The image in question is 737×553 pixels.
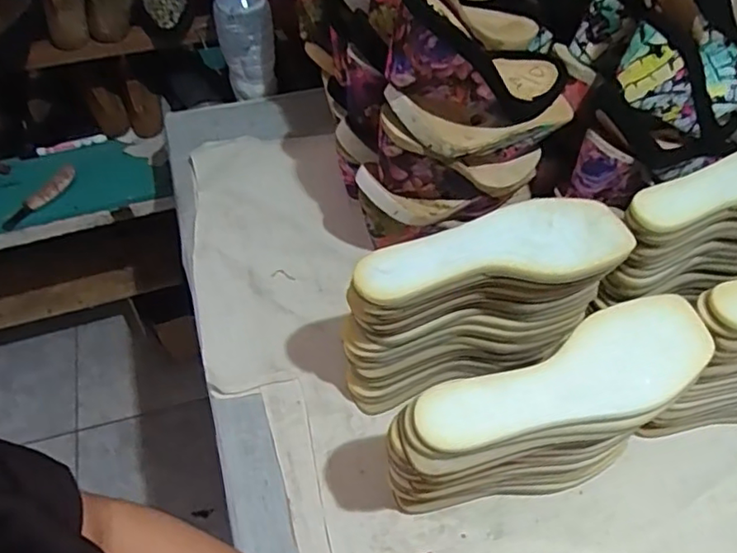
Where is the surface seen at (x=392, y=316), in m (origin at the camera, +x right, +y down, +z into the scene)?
(0.020, 0.034, 0.503)

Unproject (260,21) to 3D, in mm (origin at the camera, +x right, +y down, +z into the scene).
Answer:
(-159, -375, 901)

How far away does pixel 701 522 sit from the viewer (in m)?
0.57

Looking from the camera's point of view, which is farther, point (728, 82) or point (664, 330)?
point (728, 82)

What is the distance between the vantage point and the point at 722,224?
1.956ft

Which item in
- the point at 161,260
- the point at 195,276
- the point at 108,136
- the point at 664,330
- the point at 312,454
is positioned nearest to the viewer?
the point at 664,330

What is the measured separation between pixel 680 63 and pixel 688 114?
71 millimetres

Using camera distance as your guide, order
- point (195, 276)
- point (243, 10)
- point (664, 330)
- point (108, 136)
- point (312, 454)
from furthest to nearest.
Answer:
point (108, 136) → point (243, 10) → point (195, 276) → point (312, 454) → point (664, 330)

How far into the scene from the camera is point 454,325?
585 mm

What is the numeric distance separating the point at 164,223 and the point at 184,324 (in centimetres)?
23.6

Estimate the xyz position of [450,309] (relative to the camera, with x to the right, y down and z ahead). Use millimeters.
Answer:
(77, 32, 555)

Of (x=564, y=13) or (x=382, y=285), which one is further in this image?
(x=564, y=13)

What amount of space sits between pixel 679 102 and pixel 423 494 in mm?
479

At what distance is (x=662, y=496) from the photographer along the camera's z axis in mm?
582

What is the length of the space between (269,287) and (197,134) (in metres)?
0.30

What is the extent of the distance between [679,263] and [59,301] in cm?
123.7

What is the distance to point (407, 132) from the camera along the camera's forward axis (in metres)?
0.59

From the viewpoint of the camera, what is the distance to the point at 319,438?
0.62 metres

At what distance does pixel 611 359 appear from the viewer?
443mm

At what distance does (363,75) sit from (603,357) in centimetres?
38.2

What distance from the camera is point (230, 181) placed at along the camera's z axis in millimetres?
831

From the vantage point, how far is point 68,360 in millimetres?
1482

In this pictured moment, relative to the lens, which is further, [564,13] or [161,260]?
[161,260]
